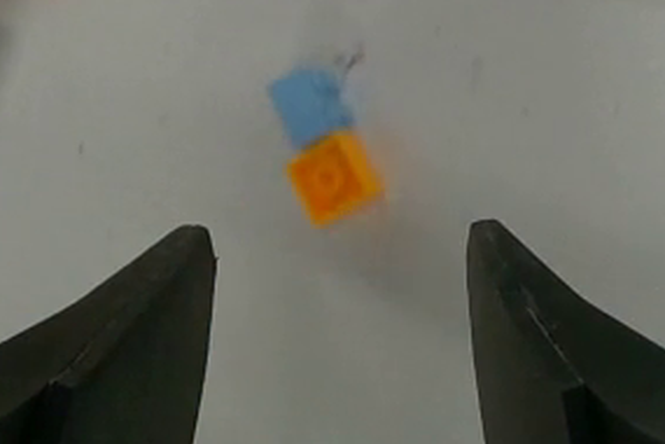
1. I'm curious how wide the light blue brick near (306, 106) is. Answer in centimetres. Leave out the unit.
1.5
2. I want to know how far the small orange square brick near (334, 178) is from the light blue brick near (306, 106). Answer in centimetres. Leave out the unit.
1.7
